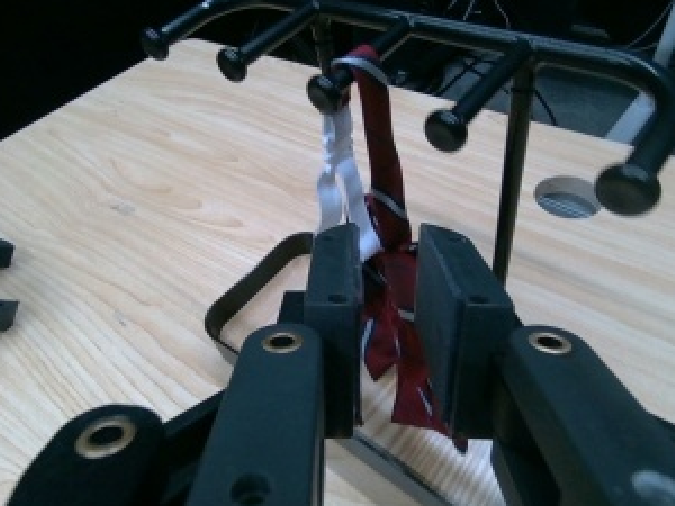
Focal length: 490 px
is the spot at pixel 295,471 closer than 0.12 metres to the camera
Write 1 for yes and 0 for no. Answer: 1
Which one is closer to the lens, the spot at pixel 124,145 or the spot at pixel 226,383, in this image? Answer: spot at pixel 226,383
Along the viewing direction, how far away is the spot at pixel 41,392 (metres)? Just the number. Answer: 0.314
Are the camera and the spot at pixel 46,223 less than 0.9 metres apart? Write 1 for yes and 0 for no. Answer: 1
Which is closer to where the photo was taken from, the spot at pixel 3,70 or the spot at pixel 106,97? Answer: spot at pixel 106,97
